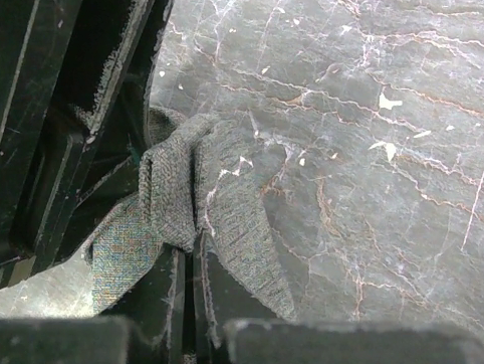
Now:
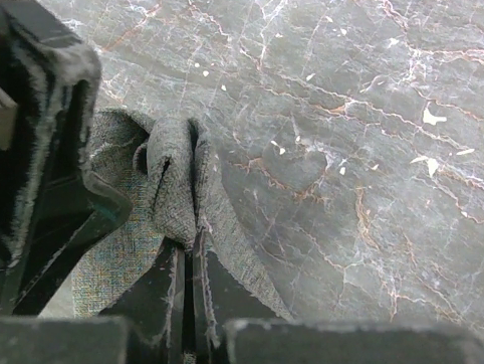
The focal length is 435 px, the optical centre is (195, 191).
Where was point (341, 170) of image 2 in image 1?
[301, 161]
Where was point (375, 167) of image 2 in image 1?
[334, 156]
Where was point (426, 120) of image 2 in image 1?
[382, 105]
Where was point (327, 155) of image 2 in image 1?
[287, 147]
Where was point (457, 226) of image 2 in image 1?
[418, 209]
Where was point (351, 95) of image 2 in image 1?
[307, 85]
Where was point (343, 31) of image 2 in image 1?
[296, 22]
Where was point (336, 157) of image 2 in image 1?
[296, 148]
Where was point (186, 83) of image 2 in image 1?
hidden
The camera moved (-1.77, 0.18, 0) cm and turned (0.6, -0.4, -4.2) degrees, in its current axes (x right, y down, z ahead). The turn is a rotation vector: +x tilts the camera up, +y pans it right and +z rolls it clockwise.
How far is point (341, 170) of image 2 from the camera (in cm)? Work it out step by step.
In image 1: (301, 161)
Lens distortion: small
Without the rotation = (301, 161) rotated by (-0.6, 0.4, 4.2) degrees = (306, 173)
Parallax in x = 306 − 341 = -35 px
Pixels from centre = 306 − 195 = 111 px
Depth = (focal length × move right − pixels from centre × move ahead) / parallax = (435 × (-1.77) − 111 × 0) / (-35) = (-769.95 − 0) / (-35) = -769.95 / (-35) = 22.0 cm
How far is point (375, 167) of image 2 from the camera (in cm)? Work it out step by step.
In image 1: (334, 156)
Lens distortion: small
Without the rotation = (334, 156) rotated by (-0.6, 0.4, 4.2) degrees = (339, 171)
Parallax in x = 339 − 375 = -36 px
Pixels from centre = 339 − 195 = 144 px
Depth = (focal length × move right − pixels from centre × move ahead) / parallax = (435 × (-1.77) − 144 × 0) / (-36) = (-769.95 − 0) / (-36) = -769.95 / (-36) = 21.4 cm
